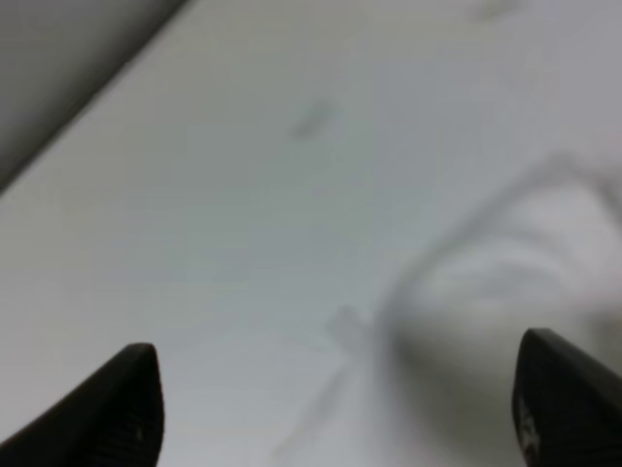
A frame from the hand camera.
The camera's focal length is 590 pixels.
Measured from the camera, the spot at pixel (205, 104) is 331 millimeters away.
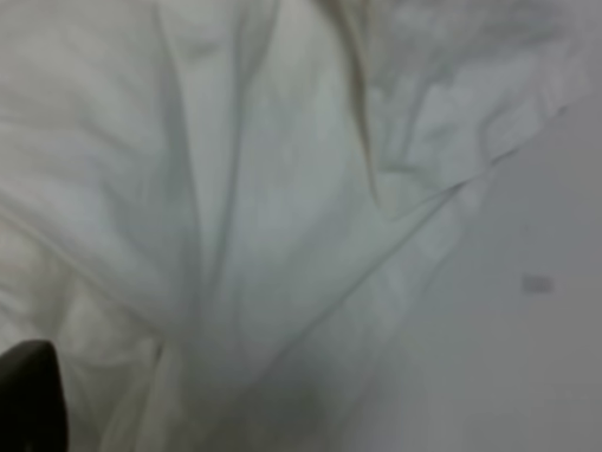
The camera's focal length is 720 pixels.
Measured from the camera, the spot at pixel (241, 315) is 296 millimeters away.
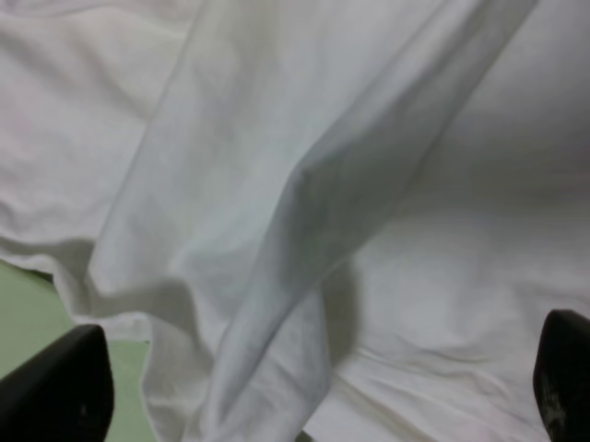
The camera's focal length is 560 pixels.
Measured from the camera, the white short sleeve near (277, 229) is 208 millimeters away.
